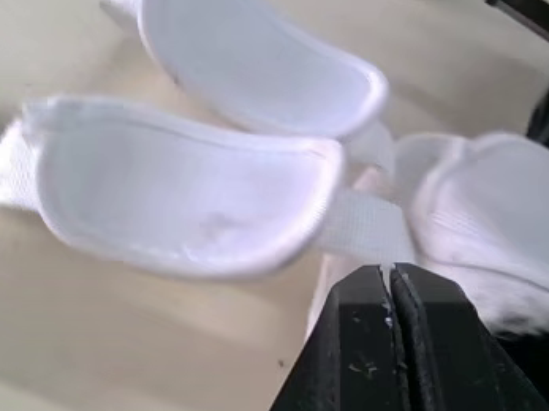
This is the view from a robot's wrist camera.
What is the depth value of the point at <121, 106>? Around 15.0 cm.
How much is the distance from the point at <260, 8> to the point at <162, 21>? It comes to 3.6 cm.
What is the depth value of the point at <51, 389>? Depth: 16.0 cm.
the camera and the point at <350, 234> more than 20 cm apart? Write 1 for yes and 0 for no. 0
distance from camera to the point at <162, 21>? 16.8 cm, roughly.
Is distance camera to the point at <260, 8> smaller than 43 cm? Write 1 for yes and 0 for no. 1
